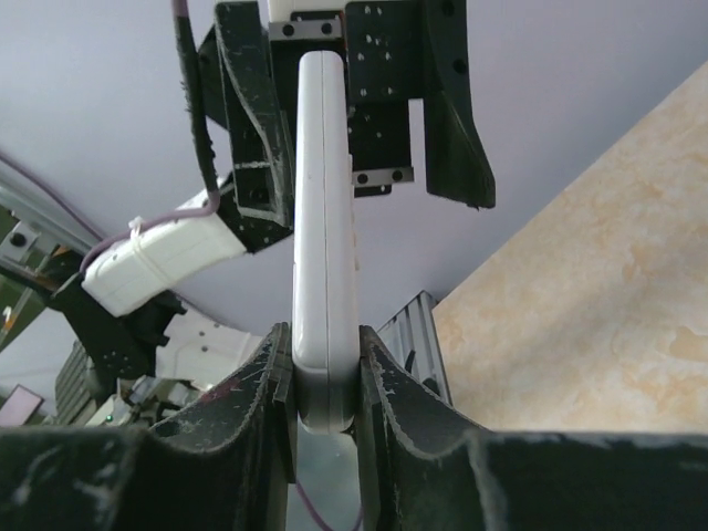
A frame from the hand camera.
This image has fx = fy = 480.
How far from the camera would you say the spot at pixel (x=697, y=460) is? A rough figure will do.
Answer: ~33mm
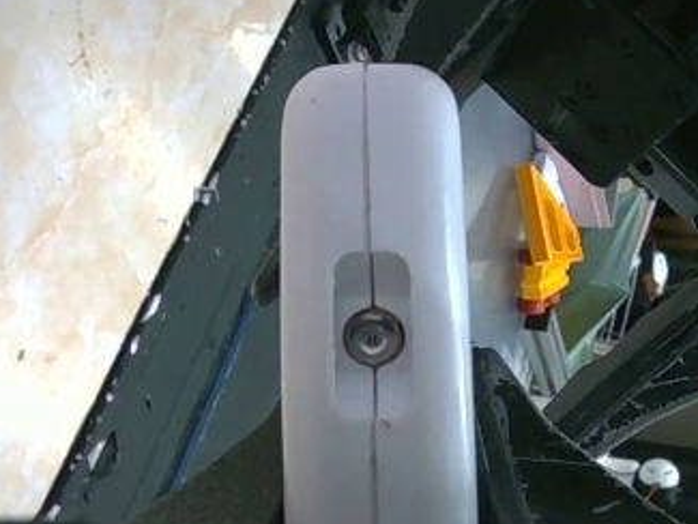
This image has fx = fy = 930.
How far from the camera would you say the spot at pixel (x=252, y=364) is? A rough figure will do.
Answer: ~465mm
